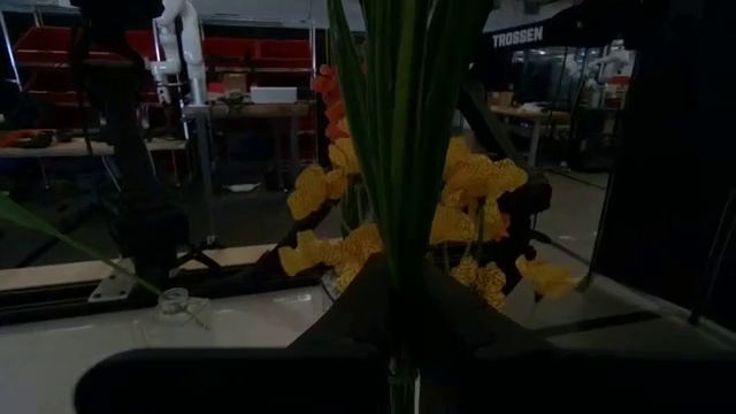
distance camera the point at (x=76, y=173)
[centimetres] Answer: The camera is 312.5 centimetres from the point at (x=76, y=173).
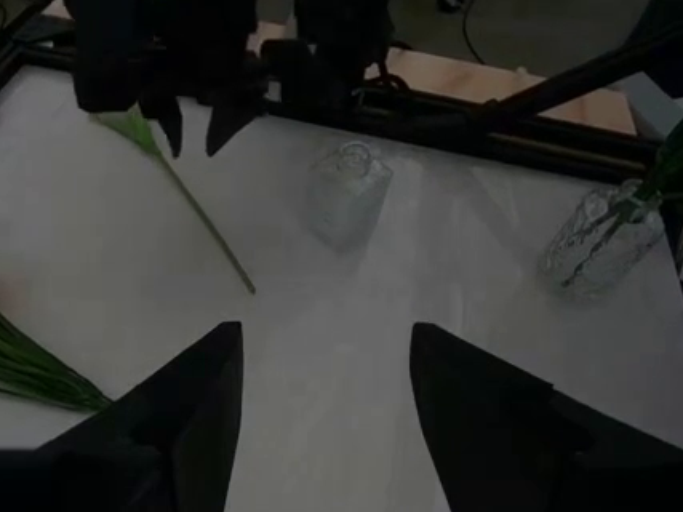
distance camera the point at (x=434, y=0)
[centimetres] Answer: The camera is 261.6 centimetres from the point at (x=434, y=0).
